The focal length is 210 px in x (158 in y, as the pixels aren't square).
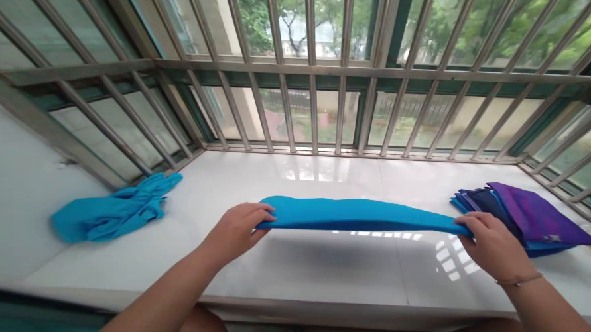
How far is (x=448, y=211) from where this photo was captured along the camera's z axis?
0.813 metres

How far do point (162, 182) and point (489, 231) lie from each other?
2.950 feet

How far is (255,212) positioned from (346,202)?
0.224 m

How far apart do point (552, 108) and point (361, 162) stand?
0.766 metres

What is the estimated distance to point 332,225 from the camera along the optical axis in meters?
0.412

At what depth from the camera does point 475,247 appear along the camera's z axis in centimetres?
31.1

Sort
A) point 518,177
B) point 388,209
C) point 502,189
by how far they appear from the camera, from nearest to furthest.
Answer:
point 388,209, point 502,189, point 518,177

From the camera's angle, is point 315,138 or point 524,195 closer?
point 524,195

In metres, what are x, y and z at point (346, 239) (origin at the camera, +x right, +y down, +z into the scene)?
(0.139, 0.261, 0.518)

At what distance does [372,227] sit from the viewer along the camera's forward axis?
15.74 inches

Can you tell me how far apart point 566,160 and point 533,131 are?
0.622 feet

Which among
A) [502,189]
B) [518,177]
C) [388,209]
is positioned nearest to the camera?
[388,209]

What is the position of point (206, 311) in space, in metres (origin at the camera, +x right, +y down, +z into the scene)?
(-0.213, 0.480, 0.536)

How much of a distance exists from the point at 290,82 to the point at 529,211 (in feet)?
2.878

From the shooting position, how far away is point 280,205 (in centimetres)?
49.8

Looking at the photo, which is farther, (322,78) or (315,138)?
(315,138)

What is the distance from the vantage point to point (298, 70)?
66.9cm

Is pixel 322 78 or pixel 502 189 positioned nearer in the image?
pixel 502 189

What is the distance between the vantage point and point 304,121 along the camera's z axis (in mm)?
5740

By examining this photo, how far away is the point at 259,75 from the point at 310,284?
0.815 metres

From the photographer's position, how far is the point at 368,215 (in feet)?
1.368

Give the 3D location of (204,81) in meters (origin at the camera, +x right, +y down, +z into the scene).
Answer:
(-0.313, -0.400, 0.860)

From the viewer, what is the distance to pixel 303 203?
1.659ft
